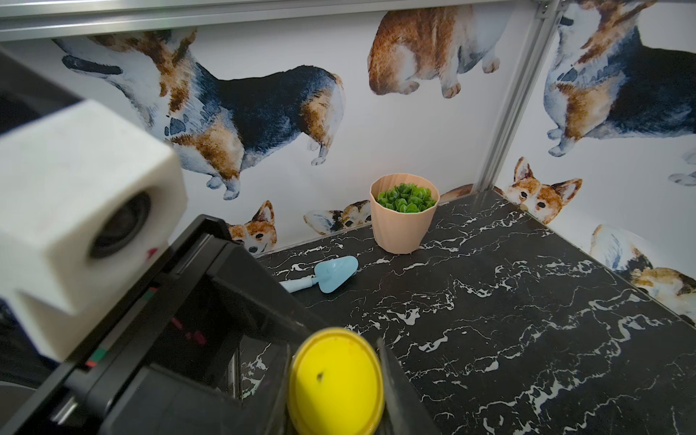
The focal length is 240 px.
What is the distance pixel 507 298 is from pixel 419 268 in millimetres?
156

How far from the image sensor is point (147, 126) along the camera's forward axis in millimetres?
392

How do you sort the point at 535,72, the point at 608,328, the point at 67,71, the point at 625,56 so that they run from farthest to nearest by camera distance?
the point at 535,72 > the point at 625,56 > the point at 608,328 > the point at 67,71

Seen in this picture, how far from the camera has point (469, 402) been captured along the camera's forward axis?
0.330 metres

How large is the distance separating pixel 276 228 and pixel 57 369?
50.3 centimetres

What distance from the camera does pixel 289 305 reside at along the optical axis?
0.371ft

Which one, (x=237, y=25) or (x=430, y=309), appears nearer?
(x=237, y=25)

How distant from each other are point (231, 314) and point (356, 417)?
0.287 ft

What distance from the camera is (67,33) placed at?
29.6cm

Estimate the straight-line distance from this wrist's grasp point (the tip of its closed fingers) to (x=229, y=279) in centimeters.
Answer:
5.8

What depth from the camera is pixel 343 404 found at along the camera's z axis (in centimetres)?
7.3

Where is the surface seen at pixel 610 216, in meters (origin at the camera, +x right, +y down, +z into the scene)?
(0.546, -0.007, 0.487)

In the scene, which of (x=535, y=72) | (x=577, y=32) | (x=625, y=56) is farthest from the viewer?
(x=535, y=72)

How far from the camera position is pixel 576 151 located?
511 millimetres

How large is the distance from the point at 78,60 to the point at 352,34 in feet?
1.289

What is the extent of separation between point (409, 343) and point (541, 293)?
0.263 meters

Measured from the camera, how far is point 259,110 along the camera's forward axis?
427 millimetres

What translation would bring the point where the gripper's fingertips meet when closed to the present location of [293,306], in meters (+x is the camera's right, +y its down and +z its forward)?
(-0.022, -0.013, 0.018)

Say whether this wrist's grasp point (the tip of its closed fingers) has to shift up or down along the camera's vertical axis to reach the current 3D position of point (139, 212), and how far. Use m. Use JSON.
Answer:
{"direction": "up", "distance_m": 0.052}

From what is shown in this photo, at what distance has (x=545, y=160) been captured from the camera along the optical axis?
1.858 feet

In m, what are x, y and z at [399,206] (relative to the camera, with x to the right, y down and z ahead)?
(0.117, -0.024, 0.464)

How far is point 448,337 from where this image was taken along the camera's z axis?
0.393m

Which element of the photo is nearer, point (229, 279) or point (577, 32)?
point (229, 279)

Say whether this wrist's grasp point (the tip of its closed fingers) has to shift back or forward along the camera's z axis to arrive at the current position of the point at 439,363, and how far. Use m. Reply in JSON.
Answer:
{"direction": "forward", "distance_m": 0.272}

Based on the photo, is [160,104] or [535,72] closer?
[160,104]

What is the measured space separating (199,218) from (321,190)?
436mm

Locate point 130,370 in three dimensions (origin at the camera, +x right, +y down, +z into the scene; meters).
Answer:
(-0.071, 0.048, 0.083)
